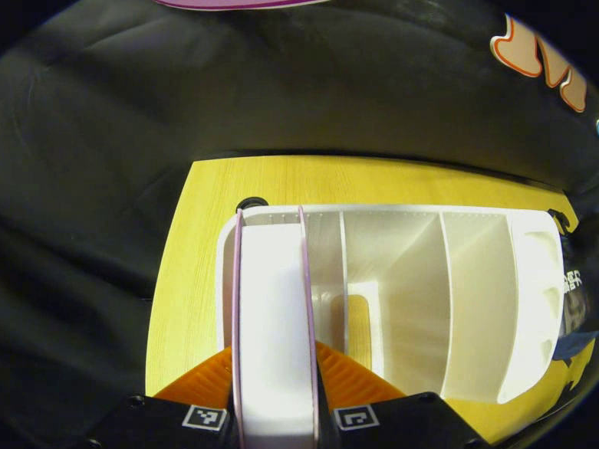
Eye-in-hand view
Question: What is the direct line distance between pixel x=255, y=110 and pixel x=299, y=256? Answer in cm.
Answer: roughly 26.8 centimeters

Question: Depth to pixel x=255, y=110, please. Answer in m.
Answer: roughly 0.303 meters

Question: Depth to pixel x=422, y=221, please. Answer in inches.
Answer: roughly 6.7 inches

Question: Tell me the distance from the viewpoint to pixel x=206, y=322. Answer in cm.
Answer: roughly 27.6 centimeters

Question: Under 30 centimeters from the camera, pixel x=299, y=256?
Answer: yep

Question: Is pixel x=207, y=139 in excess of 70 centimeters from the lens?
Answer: nope

